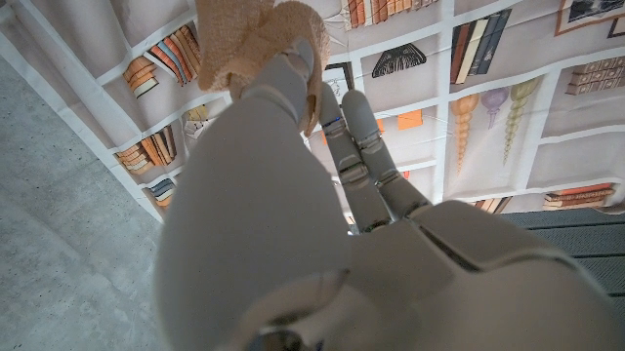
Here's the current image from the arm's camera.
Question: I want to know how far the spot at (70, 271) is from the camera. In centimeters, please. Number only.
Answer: 70.5

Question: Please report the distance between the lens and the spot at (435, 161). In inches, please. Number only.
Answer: 23.4

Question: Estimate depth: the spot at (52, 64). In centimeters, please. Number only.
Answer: 57.1

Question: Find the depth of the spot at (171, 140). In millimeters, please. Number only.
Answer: 680

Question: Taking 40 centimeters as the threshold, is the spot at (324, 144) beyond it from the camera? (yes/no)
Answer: yes

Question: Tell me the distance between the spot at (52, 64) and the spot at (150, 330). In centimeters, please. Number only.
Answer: 96.4

